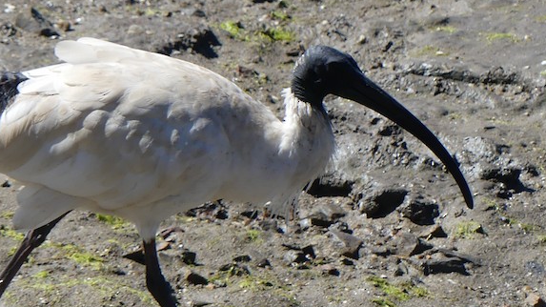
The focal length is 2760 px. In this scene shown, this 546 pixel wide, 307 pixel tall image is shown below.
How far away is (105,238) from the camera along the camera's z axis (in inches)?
600

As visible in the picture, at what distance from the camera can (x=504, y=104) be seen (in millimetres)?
17890

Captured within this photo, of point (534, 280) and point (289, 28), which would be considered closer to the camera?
point (534, 280)

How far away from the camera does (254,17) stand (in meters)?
20.6

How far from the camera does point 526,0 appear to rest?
807 inches

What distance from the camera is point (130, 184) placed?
1256cm

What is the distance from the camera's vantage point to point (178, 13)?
20.2 m

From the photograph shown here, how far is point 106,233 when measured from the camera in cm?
1537

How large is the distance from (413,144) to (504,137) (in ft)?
1.98

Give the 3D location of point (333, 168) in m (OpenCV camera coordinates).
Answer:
(0.36, 0.09, 16.70)

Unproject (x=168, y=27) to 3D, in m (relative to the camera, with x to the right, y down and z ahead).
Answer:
(-0.74, -0.89, 19.56)

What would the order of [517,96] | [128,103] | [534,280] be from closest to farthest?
[128,103]
[534,280]
[517,96]

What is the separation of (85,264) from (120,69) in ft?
6.81

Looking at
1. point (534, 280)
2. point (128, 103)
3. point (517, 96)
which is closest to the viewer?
point (128, 103)

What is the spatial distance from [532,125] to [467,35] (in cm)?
226

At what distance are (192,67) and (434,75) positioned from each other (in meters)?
5.45

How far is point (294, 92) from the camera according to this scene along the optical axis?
13265 mm

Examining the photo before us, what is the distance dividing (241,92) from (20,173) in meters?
1.16

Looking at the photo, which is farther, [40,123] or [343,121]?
[343,121]

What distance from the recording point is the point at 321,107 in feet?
43.5

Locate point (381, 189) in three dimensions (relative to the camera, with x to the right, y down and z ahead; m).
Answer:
(0.63, 0.21, 16.03)

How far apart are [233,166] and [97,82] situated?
75cm

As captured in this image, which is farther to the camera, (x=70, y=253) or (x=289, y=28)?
(x=289, y=28)
